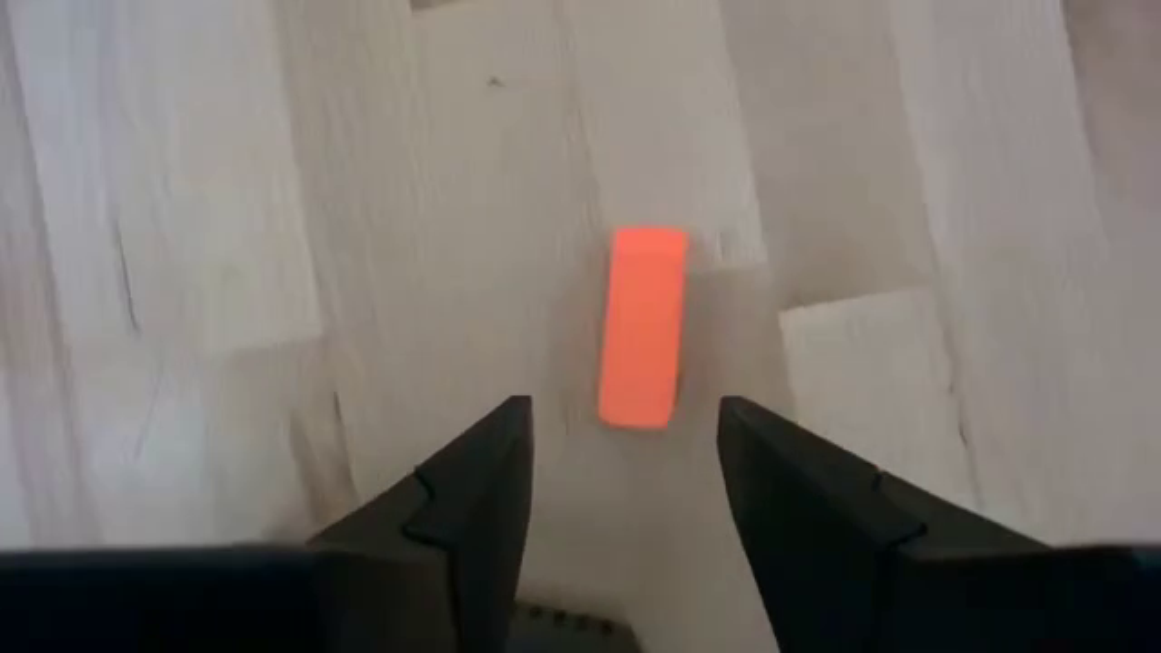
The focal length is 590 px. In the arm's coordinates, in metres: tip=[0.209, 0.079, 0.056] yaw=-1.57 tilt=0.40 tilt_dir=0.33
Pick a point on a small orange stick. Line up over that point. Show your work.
Small orange stick: at (646, 274)
Spot straight below the gripper: (643, 390)
Offset right in the image ≈ 0.000 m
Offset up in the image ≈ 0.033 m
Image right, in the arm's axes = (cos(yaw), sin(yaw)) = (cos(-1.57), sin(-1.57)) = (0.001, -1.000)
Image up, in the arm's axes = (-sin(yaw), cos(yaw)) = (1.000, 0.001)
Move = offset right · image right + offset up · image up = 0.000 · (0.001, -1.000) + 0.033 · (1.000, 0.001) = (0.033, 0.000) m
Goal = tip + move = (0.209, 0.079) + (0.033, 0.000) = (0.242, 0.079) m
Length of the move = √(0.033² + 0.000²) = 0.033 m
Lined up before moving (within 0.02 m)? 0.033 ≥ 0.02, so no
